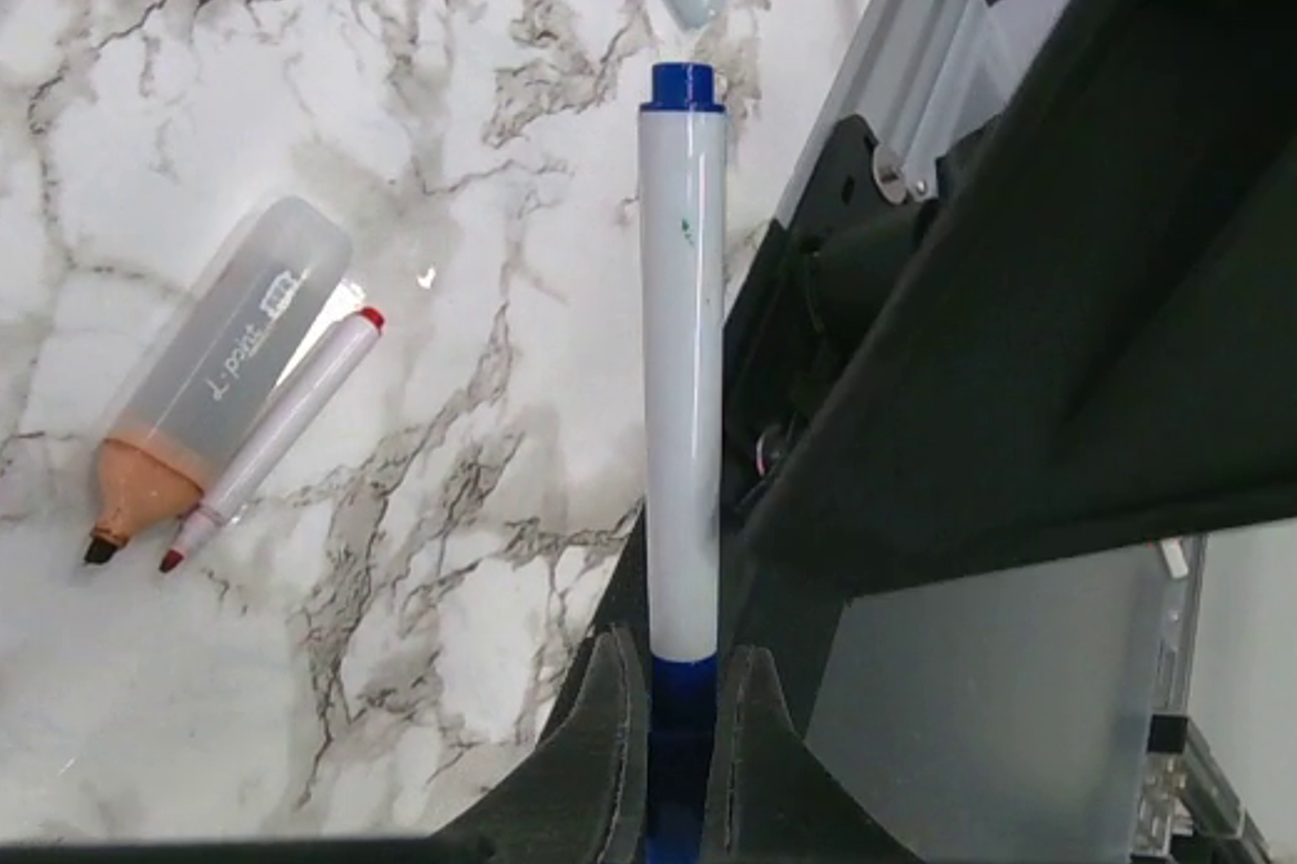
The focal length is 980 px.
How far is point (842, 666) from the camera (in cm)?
42.9
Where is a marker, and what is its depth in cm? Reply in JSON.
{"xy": [344, 347], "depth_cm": 25.6}
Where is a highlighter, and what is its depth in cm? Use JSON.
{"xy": [212, 379], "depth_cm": 22.4}
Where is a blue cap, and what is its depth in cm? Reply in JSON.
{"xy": [680, 85], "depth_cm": 9.6}
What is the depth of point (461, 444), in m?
0.292
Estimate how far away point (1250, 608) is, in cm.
229.3
